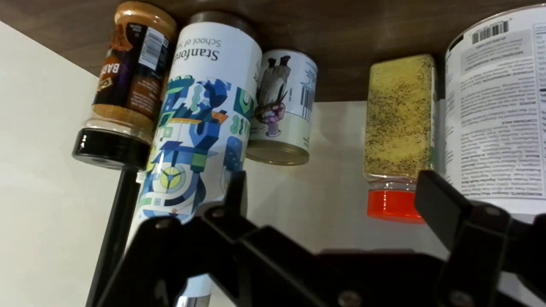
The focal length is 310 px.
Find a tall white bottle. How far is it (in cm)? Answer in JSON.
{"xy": [204, 97], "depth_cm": 23.9}
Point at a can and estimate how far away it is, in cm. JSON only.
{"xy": [290, 102], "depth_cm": 29.3}
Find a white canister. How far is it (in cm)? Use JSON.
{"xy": [497, 106], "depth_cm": 20.5}
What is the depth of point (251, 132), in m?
0.29
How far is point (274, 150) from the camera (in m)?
0.29
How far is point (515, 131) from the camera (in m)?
0.20
